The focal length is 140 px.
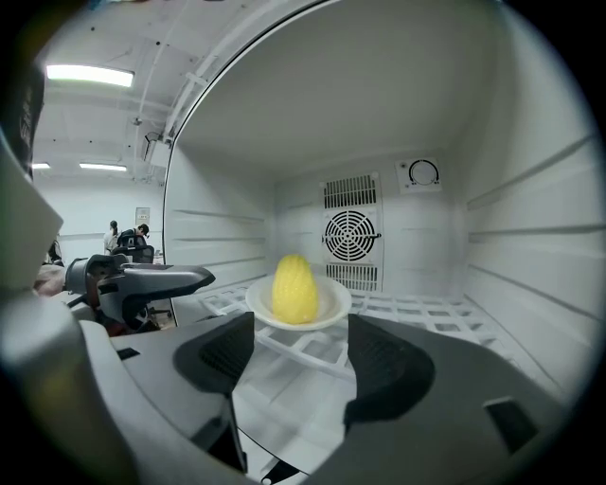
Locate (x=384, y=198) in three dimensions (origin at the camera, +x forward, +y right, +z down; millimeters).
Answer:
(188, 129, -66)

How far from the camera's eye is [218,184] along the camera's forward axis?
20.4 centimetres

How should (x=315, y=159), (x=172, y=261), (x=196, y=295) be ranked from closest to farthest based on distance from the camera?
(x=172, y=261)
(x=196, y=295)
(x=315, y=159)

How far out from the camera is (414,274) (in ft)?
0.558

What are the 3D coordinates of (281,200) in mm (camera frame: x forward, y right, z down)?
(290, -34, -89)

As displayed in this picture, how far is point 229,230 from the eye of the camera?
22.7cm

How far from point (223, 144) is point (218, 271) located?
0.192m

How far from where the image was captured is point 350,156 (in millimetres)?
202

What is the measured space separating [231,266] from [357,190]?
0.242 metres

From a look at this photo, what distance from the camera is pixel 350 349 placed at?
0.263ft

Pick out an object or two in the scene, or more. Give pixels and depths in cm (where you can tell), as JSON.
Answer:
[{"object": "wire shelf", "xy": [426, 318]}, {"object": "round fan grille", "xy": [350, 235], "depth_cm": 21.7}, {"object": "corn", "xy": [294, 289]}, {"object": "white plate", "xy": [333, 308]}]

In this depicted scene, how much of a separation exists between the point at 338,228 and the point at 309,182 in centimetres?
10.3

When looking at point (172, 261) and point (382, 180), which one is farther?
point (382, 180)

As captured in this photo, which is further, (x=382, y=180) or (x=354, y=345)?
(x=382, y=180)

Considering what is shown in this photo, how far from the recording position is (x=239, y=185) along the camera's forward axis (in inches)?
9.31

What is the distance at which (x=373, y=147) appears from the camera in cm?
17.3

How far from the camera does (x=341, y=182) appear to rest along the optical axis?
22.2 centimetres

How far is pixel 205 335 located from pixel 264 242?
0.246 m
